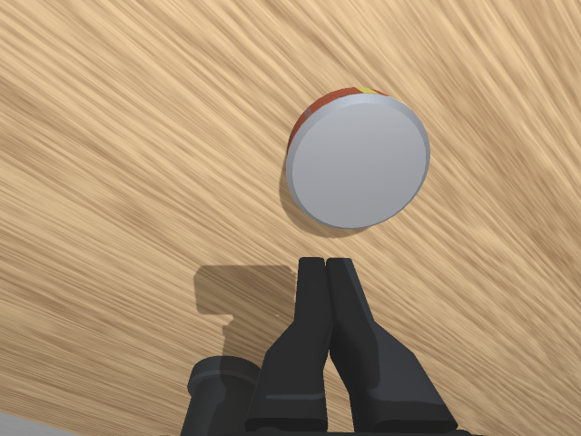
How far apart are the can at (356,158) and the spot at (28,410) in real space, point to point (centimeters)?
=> Approximately 56.5 cm.
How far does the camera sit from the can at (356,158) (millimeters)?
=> Approximately 157 mm.
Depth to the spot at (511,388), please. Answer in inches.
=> Approximately 13.7 in.
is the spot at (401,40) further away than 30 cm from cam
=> Nope.
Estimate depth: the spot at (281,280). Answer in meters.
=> Approximately 0.254 m.
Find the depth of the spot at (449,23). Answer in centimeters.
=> Approximately 15.2 cm.
